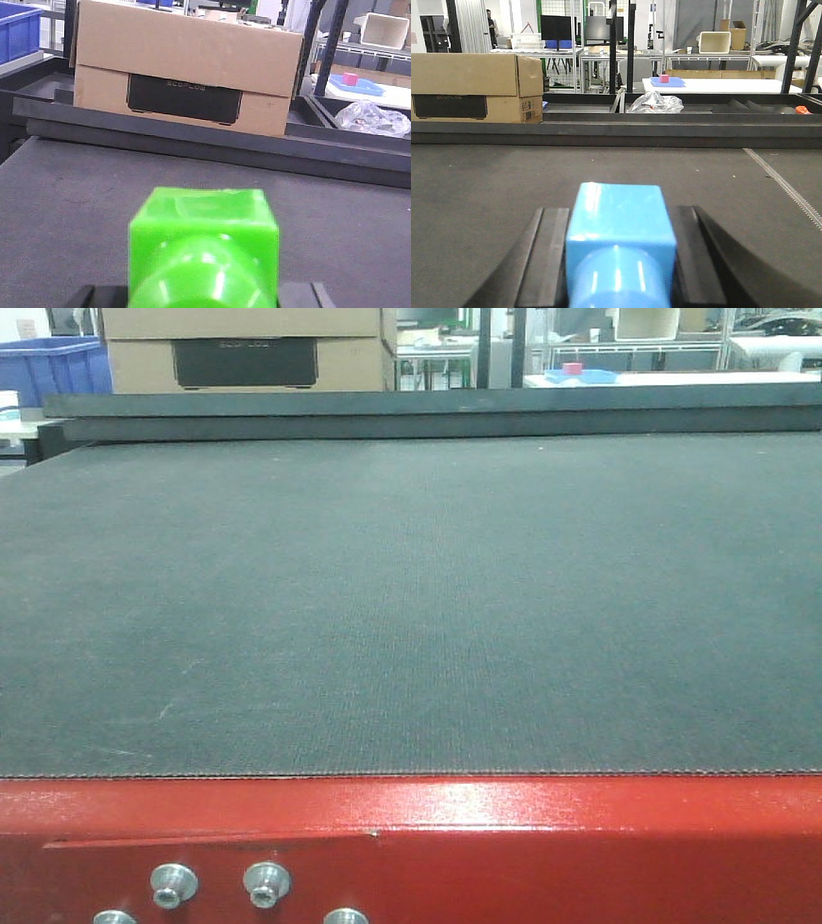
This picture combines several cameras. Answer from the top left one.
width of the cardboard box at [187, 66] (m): 0.21
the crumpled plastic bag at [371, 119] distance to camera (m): 1.66
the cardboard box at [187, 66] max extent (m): 0.45
